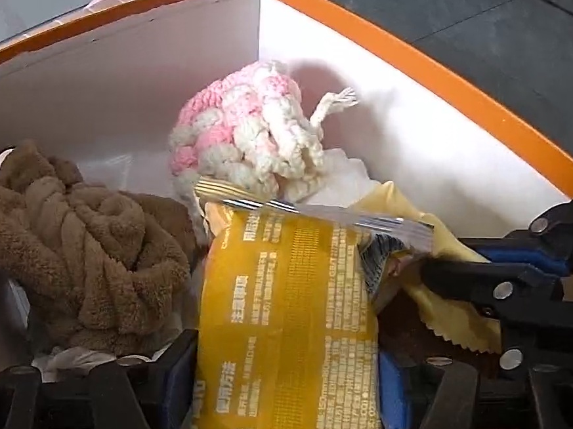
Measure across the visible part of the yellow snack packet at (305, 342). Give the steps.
True size ≈ 4.5 cm
Edge pixels: (198, 342), (377, 343)
Size in the image = √((377 − 198)² + (343 − 342)²) = 179 px
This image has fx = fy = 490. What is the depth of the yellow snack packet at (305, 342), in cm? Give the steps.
Distance from the camera = focal length × true size / size in the image = 490 × 4.5 / 179 = 12.3 cm
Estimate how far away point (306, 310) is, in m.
0.123
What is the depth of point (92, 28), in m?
0.219
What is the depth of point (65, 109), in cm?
23.9
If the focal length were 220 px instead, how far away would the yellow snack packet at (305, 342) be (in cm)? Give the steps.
Distance from the camera = focal length × true size / size in the image = 220 × 4.5 / 179 = 5.5 cm
